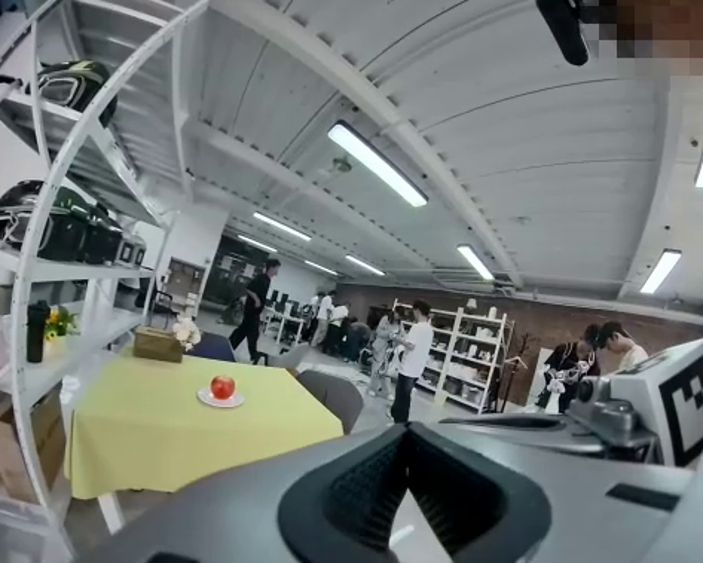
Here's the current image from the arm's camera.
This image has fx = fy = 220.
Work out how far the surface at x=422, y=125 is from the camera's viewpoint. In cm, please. roughly 178.1 centimeters
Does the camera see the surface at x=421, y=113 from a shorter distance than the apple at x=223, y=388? no
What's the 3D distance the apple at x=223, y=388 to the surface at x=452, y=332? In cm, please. roughly 445.9 centimeters
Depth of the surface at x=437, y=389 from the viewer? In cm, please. roughly 392.5 centimeters
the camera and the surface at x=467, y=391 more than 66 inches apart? yes
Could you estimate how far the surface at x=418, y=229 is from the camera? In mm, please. roughly 3731 millimeters
